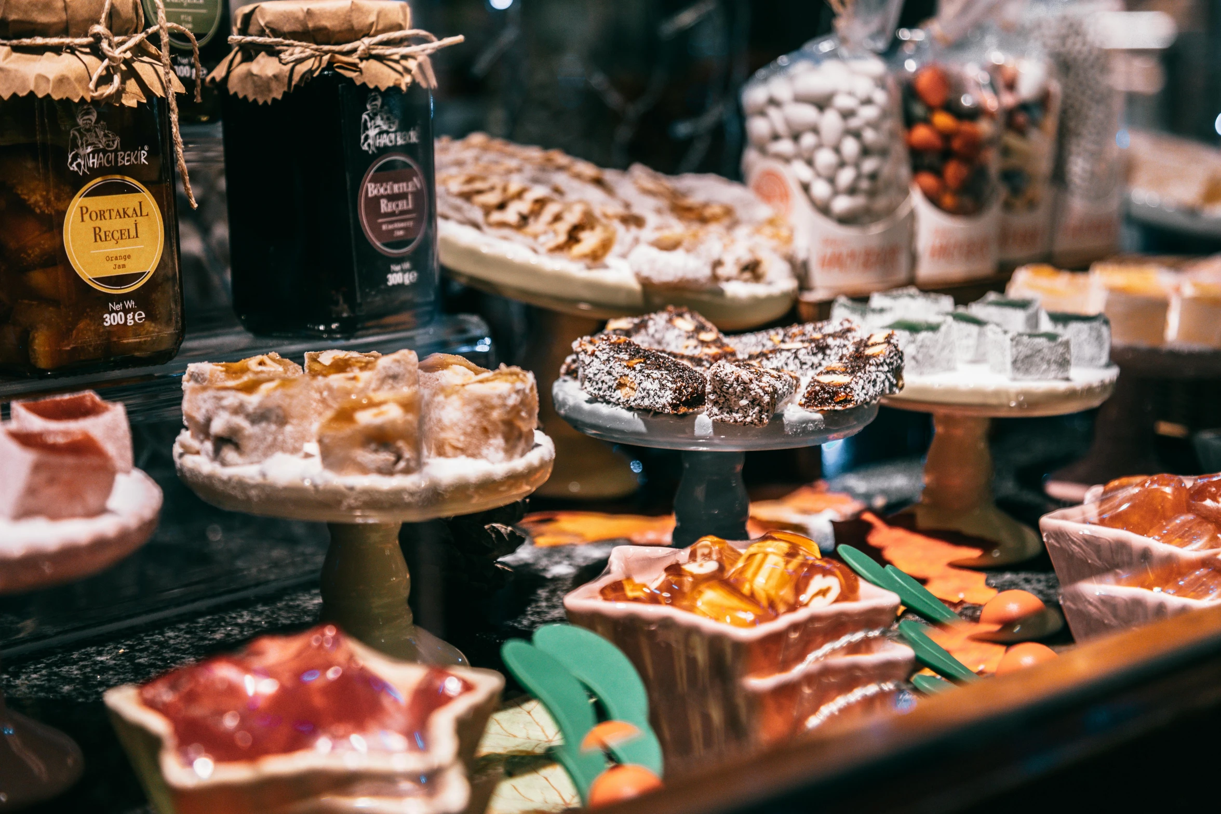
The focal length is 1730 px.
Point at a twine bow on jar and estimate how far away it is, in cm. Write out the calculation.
Location: (356, 50)
Edges: (228, 40), (463, 40)
Span in the image = 463 - 228 = 235 px
Real span: about 9.6 cm
Depth = focal length * real span / span in the image = 1730 * 9.6 / 235 = 70.7 cm
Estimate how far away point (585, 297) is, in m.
0.877
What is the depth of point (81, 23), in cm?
62.7
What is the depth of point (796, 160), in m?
0.982
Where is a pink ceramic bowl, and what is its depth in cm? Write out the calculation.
Location: (740, 662)
Edges: (569, 617), (906, 676)
Span in the image = sqrt((906 - 569)^2 + (676 - 617)^2) = 342 px
Real span: about 12.4 cm
Depth = focal length * real span / span in the image = 1730 * 12.4 / 342 = 62.7 cm
